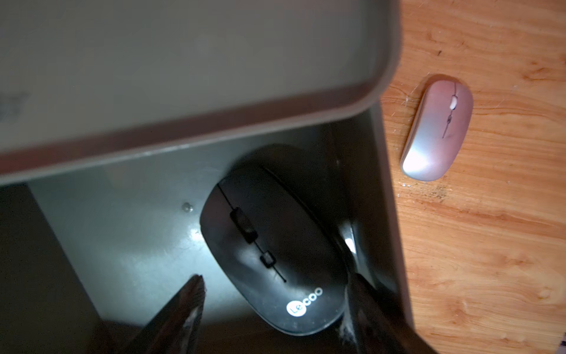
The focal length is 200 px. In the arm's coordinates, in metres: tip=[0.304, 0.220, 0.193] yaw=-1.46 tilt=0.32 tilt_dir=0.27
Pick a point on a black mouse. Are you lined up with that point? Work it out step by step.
Black mouse: pixel (280, 260)
Going straight down, the gripper lands at: (279, 285)
Error right in the picture ≈ 0.001 m
Error up in the picture ≈ 0.012 m
Picture right, in the arm's axes = (cos(yaw), sin(yaw)) = (cos(-1.46), sin(-1.46)) = (0.111, -0.994)
Picture up, in the arm's axes = (-sin(yaw), cos(yaw)) = (0.994, 0.111)
Move = error right × picture right + error up × picture up = 0.001 × (0.111, -0.994) + 0.012 × (0.994, 0.111) = (0.012, 0.000) m
Goal = tip + move = (0.304, 0.220) + (0.012, 0.000) = (0.316, 0.220) m
Length of the move = √(0.012² + 0.000²) = 0.012 m
Lined up (within 0.02 m)? 0.012 < 0.02, so yes
